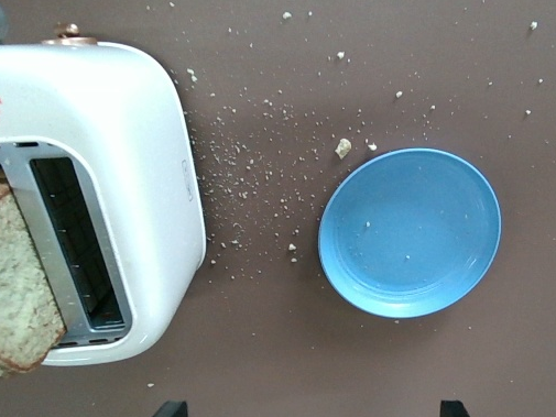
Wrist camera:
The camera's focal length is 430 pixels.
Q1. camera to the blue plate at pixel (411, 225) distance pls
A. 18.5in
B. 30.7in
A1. A

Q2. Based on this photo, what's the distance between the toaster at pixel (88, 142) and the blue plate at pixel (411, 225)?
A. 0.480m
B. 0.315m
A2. B

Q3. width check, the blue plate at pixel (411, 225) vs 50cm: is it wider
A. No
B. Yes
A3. A

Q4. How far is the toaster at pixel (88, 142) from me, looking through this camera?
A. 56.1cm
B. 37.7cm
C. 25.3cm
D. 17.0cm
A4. C

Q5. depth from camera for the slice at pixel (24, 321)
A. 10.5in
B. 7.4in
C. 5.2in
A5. A

